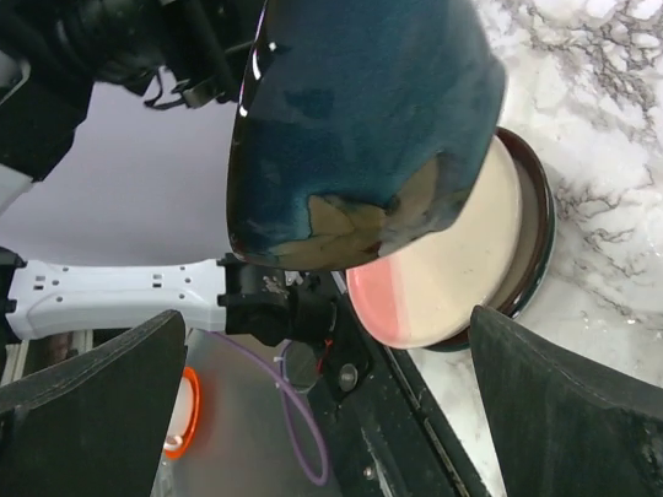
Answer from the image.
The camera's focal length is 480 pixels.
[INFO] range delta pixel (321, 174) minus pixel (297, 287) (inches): -16
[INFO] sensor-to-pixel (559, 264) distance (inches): 15
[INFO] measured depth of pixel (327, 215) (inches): 5
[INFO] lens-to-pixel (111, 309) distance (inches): 18
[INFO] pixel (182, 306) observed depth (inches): 18
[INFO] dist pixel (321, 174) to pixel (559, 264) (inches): 12
